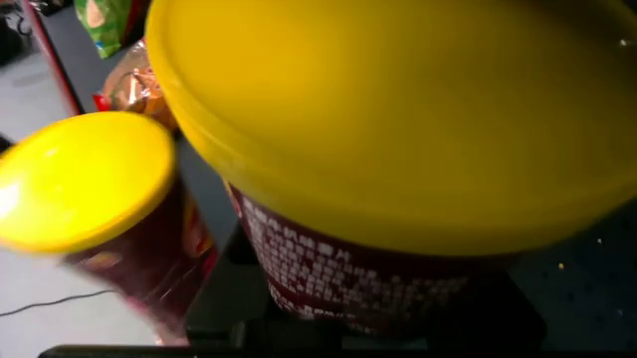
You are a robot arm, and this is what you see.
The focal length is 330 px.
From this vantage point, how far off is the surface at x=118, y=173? 11.0 cm from the camera.
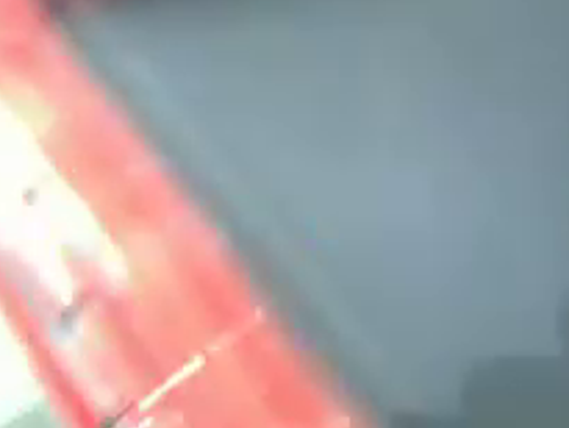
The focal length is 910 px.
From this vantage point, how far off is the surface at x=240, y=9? 25.5 cm from the camera.
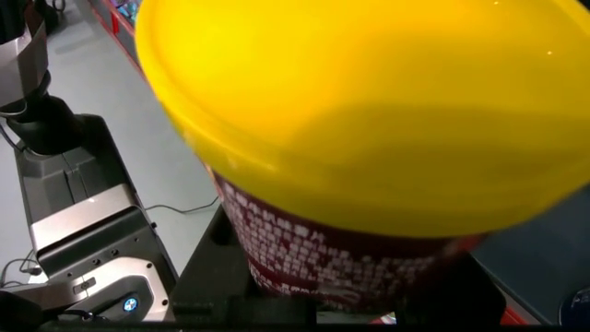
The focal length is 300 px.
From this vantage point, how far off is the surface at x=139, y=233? 45.5 cm from the camera.
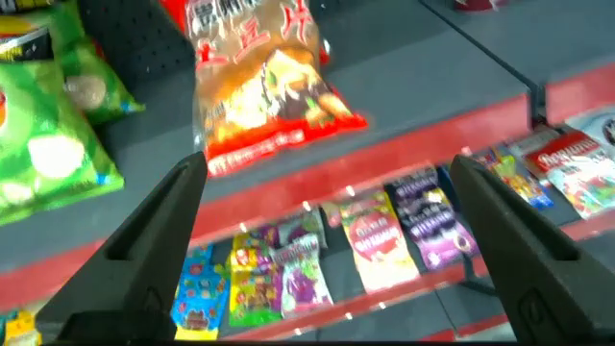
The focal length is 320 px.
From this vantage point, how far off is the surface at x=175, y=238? 9.4 cm from the camera.
